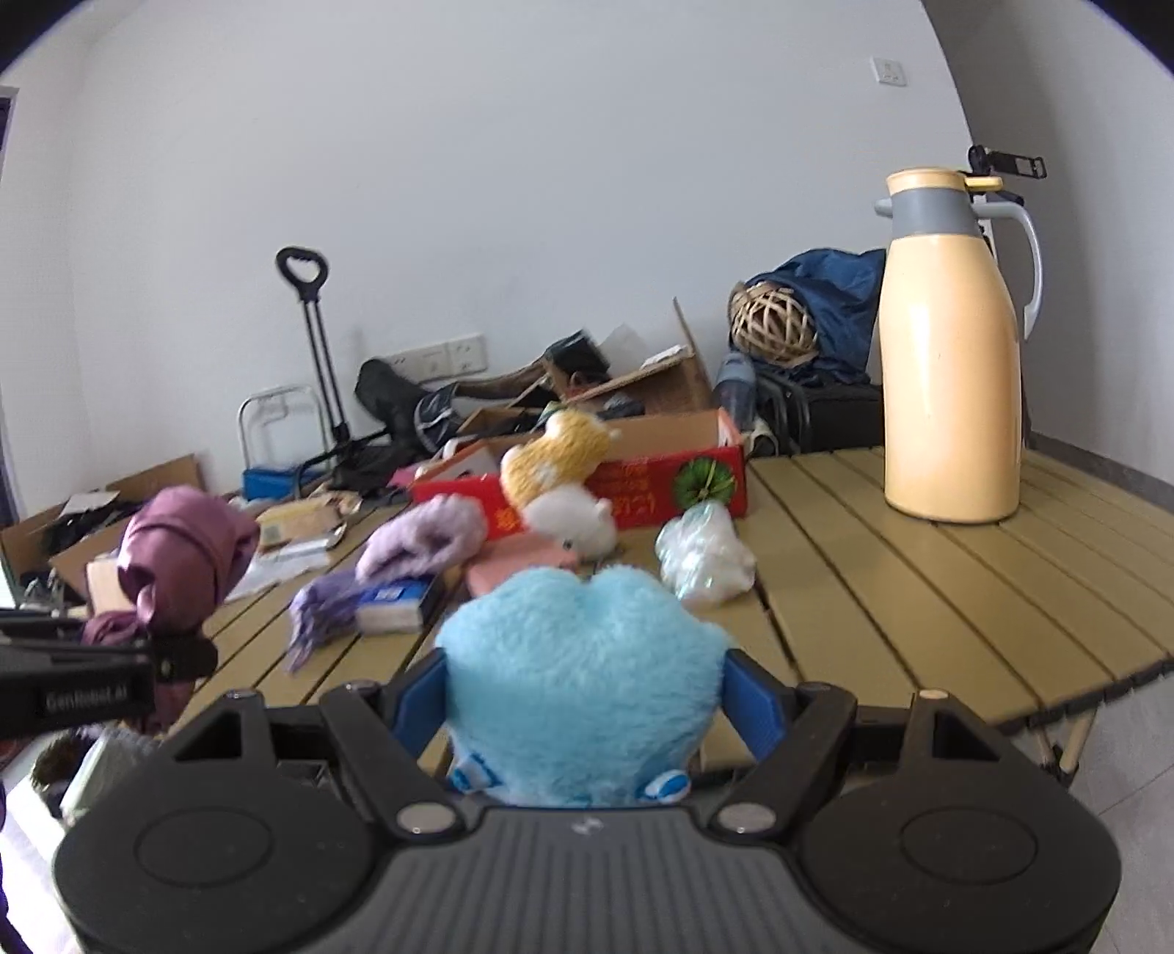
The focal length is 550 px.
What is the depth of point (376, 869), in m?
0.05
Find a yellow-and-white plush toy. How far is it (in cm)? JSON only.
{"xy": [562, 478], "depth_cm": 45.3}
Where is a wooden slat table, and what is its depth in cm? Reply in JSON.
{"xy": [918, 588], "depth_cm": 32.0}
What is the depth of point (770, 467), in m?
0.65
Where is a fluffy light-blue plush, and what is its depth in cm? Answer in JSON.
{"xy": [580, 676], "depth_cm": 11.7}
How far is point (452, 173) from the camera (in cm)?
110.7
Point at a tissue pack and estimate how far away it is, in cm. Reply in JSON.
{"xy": [393, 606], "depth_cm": 38.1}
